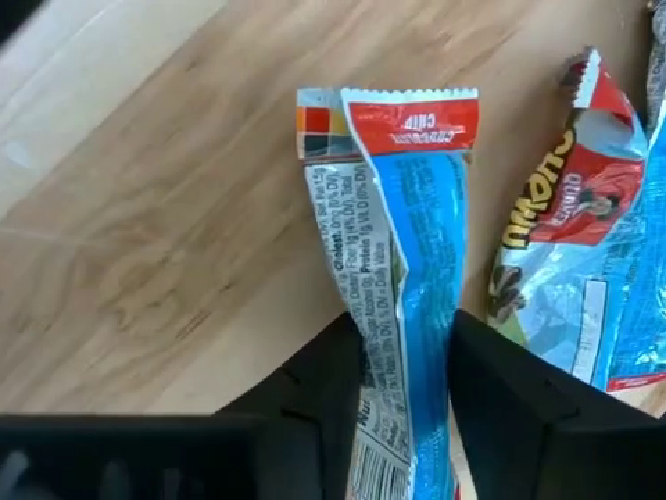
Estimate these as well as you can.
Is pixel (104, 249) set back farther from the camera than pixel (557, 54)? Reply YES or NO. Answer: NO
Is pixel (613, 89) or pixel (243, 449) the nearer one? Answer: pixel (243, 449)
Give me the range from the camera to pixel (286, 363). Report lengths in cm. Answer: 7.7 cm
